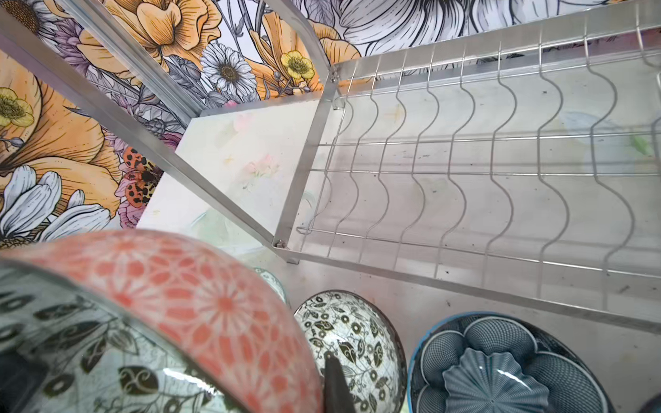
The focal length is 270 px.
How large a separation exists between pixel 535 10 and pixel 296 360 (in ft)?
1.523

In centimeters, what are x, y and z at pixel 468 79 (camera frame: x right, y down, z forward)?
(18.9, -16.3, 39.2)

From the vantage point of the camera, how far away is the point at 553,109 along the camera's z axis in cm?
32.9

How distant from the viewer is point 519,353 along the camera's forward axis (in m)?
0.209

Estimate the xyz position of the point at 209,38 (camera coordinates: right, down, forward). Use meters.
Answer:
(-0.235, -0.299, 0.512)

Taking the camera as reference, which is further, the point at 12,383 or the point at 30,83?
the point at 30,83

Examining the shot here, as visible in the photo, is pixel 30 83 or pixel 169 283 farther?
pixel 30 83

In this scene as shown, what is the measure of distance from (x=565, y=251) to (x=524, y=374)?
0.121m

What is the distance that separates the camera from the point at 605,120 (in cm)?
30.4

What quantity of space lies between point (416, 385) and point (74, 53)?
746 mm

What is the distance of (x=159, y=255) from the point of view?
64 millimetres

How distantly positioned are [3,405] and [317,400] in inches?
4.16

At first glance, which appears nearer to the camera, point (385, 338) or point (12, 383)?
point (12, 383)

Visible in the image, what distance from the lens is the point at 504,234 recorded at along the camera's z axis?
0.948ft

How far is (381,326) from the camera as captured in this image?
0.779ft

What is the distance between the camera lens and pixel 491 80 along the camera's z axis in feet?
1.238

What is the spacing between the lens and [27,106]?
1.431 feet

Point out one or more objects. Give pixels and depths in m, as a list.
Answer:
- black-and-white floral bowl [351,340]: 0.269 m
- dark blue petal bowl [507,381]: 0.215 m
- red patterned bowl [195,311]: 0.058 m
